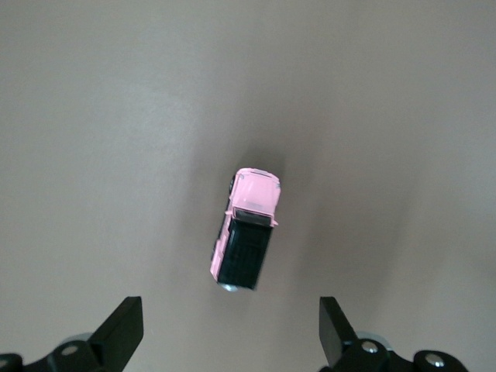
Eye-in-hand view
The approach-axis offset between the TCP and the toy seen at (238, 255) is 13.6 centimetres.
